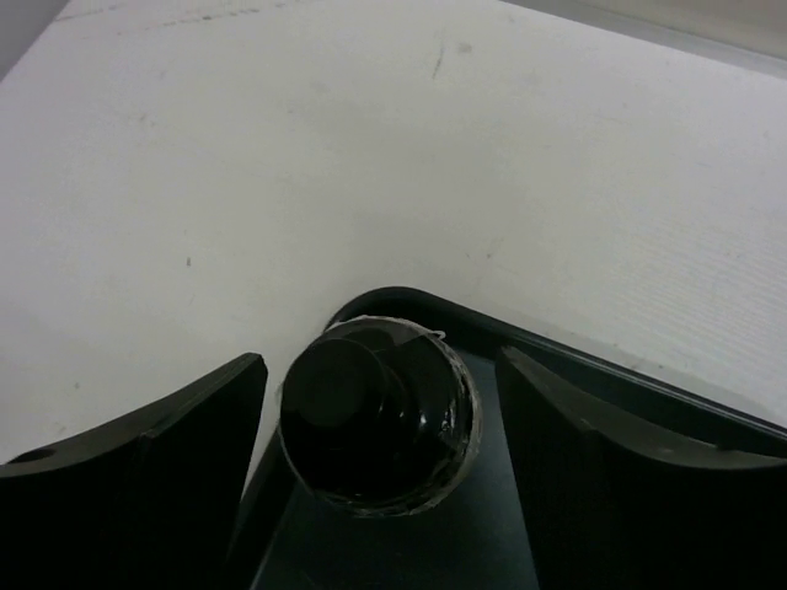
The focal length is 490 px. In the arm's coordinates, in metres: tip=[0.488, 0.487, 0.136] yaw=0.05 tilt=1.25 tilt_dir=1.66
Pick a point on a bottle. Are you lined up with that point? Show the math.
Bottle: pixel (381, 420)
Spot straight below the gripper: (379, 361)
Gap right in the picture ≈ 0.005 m
Gap up in the picture ≈ -0.022 m
Picture right, in the arm's axes = (cos(yaw), sin(yaw)) = (cos(0.05), sin(0.05)) = (0.999, 0.050)
Picture up, in the arm's axes = (-sin(yaw), cos(yaw)) = (-0.050, 0.999)
Move = gap right · picture right + gap up · picture up = 0.005 · (0.999, 0.050) + (-0.022) · (-0.050, 0.999) = (0.006, -0.022) m
Target = tip + move = (0.488, 0.487) + (0.006, -0.022) = (0.494, 0.465) m
Distance to move = √(0.006² + (-0.022)²) = 0.023 m
Lined up (within 0.02 m)? 0.023 ≥ 0.02, so no
